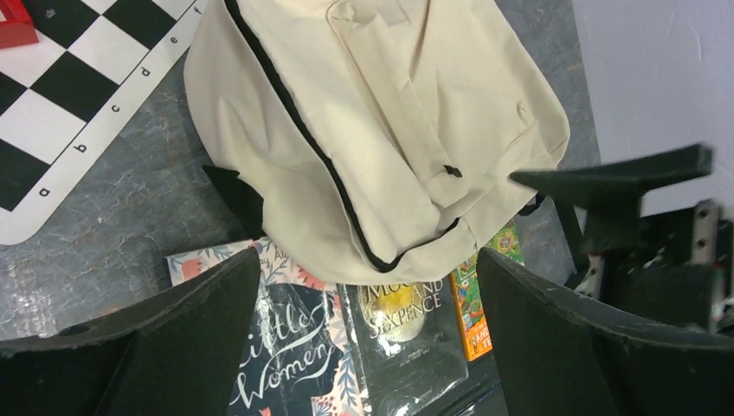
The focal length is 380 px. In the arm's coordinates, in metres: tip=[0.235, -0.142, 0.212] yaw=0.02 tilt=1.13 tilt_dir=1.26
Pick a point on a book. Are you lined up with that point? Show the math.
Book: at (297, 376)
Spot straight below the gripper: (234, 261)
Gap right in the picture ≈ 0.050 m
Gap up in the picture ≈ -0.096 m
Picture right, in the arm's axes = (cos(yaw), sin(yaw)) = (cos(0.02), sin(0.02)) = (1.000, 0.020)
Picture up, in the arm's axes = (-sin(yaw), cos(yaw)) = (-0.020, 1.000)
Move = gap right × picture right + gap up × picture up = 0.050 × (1.000, 0.020) + (-0.096) × (-0.020, 1.000) = (0.052, -0.095) m
Goal = tip + move = (0.235, -0.142) + (0.052, -0.095) = (0.287, -0.237) m
Length of the move = √(0.052² + (-0.095)²) = 0.108 m
Lined up (within 0.02 m)? 0.108 ≥ 0.02, so no
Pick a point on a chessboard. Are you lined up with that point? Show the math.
Chessboard: at (80, 78)
Spot straight below the gripper: (234, 261)
Gap right in the picture ≈ -0.115 m
Gap up in the picture ≈ 0.129 m
Picture right, in the arm's axes = (cos(yaw), sin(yaw)) = (cos(0.02), sin(0.02)) = (1.000, 0.020)
Picture up, in the arm's axes = (-sin(yaw), cos(yaw)) = (-0.020, 1.000)
Move = gap right × picture right + gap up × picture up = -0.115 × (1.000, 0.020) + 0.129 × (-0.020, 1.000) = (-0.118, 0.127) m
Goal = tip + move = (0.235, -0.142) + (-0.118, 0.127) = (0.117, -0.015) m
Length of the move = √((-0.118)² + 0.127²) = 0.173 m
Lined up (within 0.02 m)? 0.173 ≥ 0.02, so no
